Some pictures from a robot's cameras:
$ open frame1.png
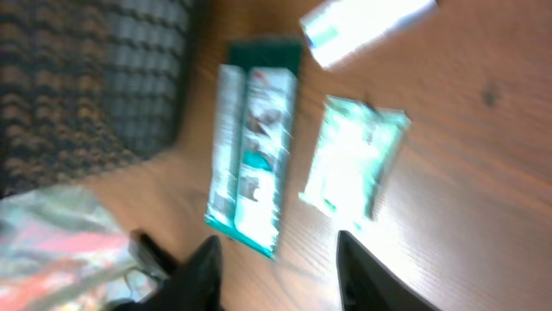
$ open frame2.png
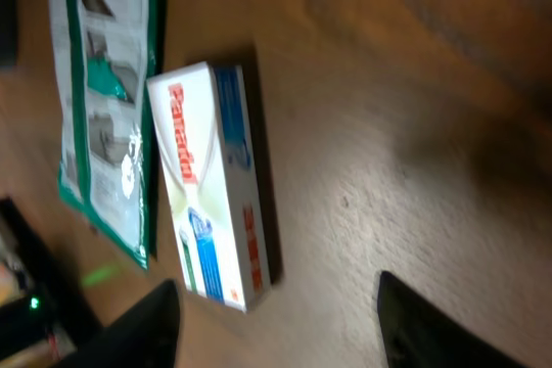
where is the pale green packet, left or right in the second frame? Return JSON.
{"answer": "left"}
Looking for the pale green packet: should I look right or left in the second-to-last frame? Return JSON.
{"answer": "right"}
